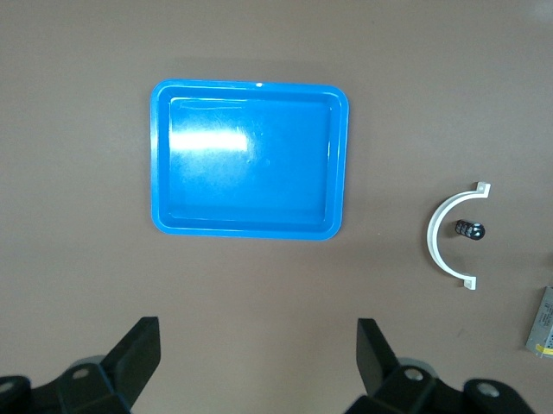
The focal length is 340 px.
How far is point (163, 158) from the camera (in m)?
0.588
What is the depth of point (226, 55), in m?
0.576
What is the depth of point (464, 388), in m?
0.099
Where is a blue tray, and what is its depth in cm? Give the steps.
Position in the image: (248, 154)
Endpoints: (151, 155), (344, 163)
Size in pixels = sqrt((344 - 151)^2 + (163 - 155)^2) = 193 px
Actual size ≈ 33.1 cm
Depth = focal length * actual size / size in pixels = 340 * 33.1 / 193 = 58.3 cm
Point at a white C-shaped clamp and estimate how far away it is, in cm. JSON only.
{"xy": [482, 187], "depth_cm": 59.2}
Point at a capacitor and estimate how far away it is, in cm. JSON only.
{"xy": [473, 230], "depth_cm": 57.1}
